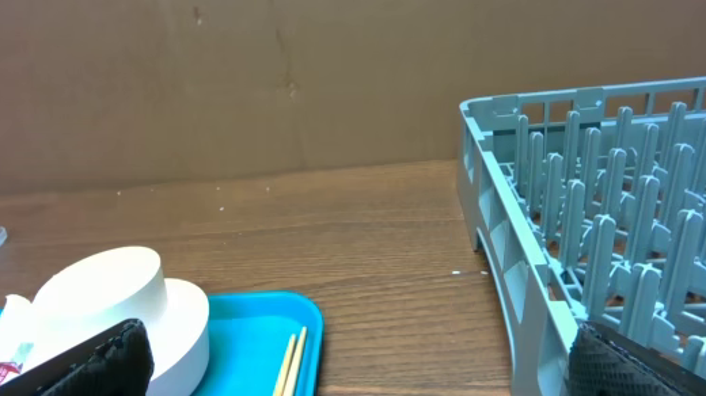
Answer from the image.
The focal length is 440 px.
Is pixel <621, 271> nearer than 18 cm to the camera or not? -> No
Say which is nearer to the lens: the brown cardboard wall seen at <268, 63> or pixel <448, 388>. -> pixel <448, 388>
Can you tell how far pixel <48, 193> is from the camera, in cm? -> 69.5
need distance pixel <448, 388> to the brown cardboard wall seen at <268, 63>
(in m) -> 0.451
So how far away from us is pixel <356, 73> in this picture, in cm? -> 57.9
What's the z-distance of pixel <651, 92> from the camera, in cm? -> 46.6
